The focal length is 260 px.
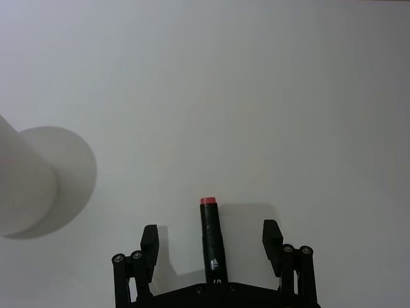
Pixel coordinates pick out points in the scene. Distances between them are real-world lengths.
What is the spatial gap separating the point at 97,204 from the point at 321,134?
0.700ft

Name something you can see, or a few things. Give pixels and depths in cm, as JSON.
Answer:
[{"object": "pen", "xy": [209, 235], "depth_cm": 18.9}]

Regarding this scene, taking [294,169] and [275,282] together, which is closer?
[275,282]

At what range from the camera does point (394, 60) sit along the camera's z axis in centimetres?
28.9

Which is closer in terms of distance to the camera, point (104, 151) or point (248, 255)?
point (248, 255)

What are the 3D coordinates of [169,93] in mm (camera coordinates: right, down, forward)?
(-35, -59, 253)

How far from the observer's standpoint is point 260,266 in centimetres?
20.1

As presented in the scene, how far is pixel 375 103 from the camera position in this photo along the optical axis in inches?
10.53

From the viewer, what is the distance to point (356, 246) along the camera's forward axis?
0.700 feet

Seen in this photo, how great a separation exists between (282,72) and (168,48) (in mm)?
124

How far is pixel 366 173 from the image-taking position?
9.39 inches

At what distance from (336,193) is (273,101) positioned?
0.343 ft

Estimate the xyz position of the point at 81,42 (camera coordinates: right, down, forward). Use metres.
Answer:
(-0.129, -0.117, 0.267)

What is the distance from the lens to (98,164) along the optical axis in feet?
0.724

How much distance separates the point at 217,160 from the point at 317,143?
99 millimetres

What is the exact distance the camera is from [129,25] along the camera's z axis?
279 mm

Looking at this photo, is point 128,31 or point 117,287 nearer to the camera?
point 117,287

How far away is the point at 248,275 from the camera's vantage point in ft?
0.650
